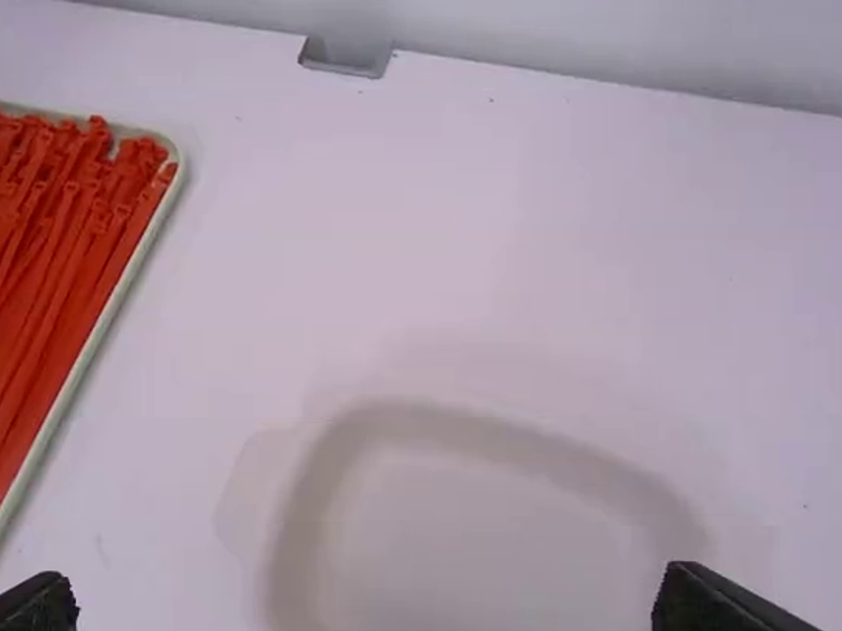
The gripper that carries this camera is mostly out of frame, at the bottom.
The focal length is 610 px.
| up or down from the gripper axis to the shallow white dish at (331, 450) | down |
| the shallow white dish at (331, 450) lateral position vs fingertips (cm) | left by 1.9 |
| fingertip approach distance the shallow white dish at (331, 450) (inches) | 7.9 |
